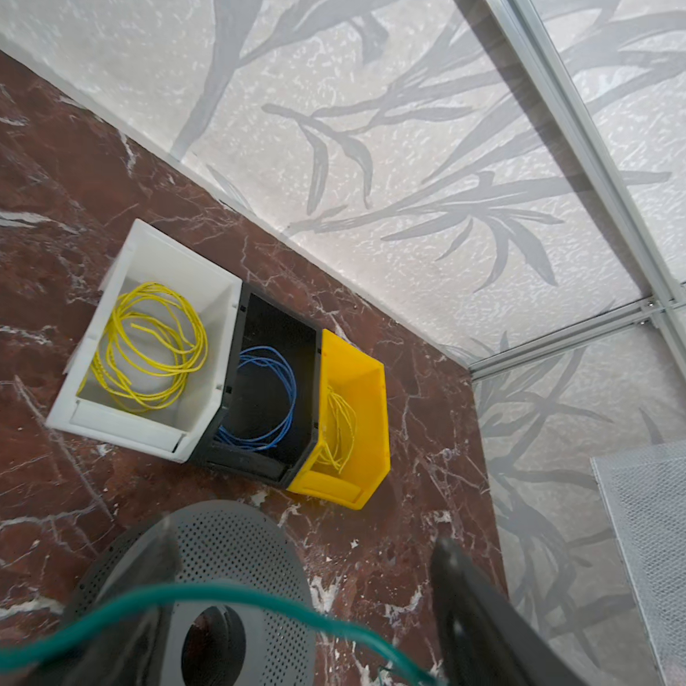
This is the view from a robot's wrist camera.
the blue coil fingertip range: 381mm.
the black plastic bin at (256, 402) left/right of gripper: Left.
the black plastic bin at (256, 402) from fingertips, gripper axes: Left: 52mm / down: 195mm / forward: 336mm.
